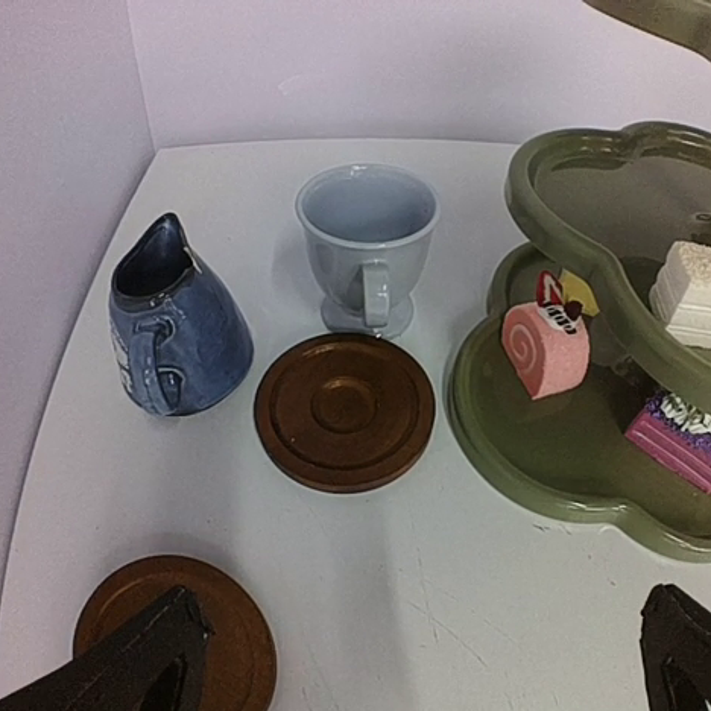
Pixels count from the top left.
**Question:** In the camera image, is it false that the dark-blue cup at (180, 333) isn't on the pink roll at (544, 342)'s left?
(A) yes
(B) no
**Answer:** A

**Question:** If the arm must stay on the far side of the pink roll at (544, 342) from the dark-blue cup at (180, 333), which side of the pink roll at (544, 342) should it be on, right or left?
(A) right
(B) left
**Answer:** A

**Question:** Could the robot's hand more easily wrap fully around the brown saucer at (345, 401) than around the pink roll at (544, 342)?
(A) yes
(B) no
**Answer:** B

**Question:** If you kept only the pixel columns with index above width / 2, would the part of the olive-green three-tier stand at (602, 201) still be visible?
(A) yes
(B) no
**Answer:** A

